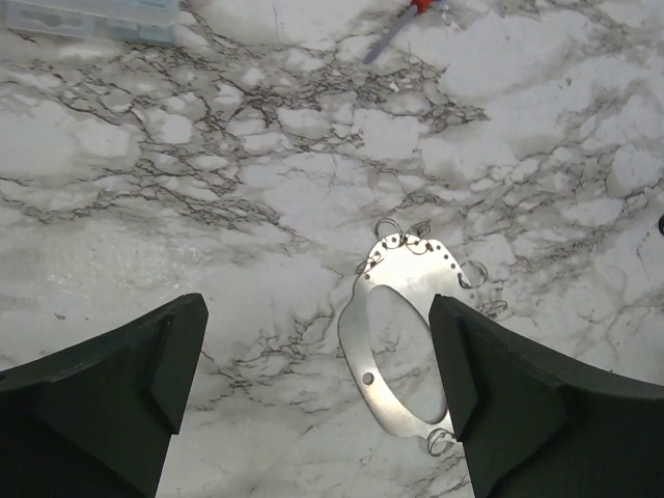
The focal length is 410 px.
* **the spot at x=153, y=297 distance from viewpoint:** 0.263 meters
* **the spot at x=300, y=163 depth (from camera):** 0.299 meters
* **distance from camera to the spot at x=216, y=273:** 0.276 meters
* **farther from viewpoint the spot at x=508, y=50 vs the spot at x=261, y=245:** the spot at x=508, y=50
